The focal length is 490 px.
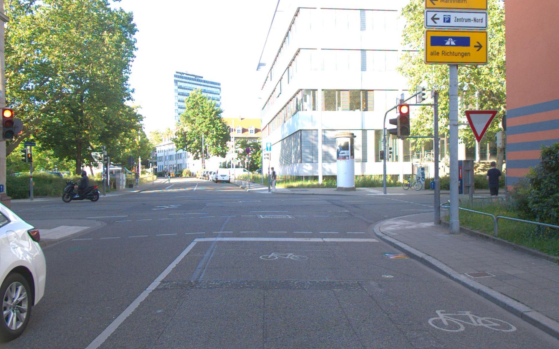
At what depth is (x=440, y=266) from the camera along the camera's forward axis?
812 centimetres

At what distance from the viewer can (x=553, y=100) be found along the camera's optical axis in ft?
48.6

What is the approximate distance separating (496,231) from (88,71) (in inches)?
1176

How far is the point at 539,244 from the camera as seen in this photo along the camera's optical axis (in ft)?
28.2

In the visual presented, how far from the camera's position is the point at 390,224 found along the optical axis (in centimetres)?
1426

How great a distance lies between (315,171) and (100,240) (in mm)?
35893

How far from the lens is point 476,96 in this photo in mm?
40809

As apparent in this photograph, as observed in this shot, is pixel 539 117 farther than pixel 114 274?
Yes

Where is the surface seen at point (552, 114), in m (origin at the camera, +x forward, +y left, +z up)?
(14.81, -8.42, 1.76)

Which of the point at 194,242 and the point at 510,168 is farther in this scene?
the point at 510,168

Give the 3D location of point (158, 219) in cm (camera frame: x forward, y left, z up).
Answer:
(1653, 410, -145)

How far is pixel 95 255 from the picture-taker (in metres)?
9.70

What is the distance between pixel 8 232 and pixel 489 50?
10319 millimetres

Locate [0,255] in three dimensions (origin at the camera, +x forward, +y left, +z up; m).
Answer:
(4.56, 2.58, -0.71)

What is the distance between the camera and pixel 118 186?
44.4 metres

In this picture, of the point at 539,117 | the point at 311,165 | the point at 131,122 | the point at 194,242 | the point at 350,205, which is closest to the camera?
the point at 194,242

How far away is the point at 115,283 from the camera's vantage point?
713cm

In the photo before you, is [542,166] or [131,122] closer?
[542,166]

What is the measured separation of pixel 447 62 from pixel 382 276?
5908mm

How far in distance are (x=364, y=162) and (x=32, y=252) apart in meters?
44.1

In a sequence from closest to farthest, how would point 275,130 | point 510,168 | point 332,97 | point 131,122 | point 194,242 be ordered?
1. point 194,242
2. point 510,168
3. point 131,122
4. point 332,97
5. point 275,130

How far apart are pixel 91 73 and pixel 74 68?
1.11 m

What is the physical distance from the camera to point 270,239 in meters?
11.3
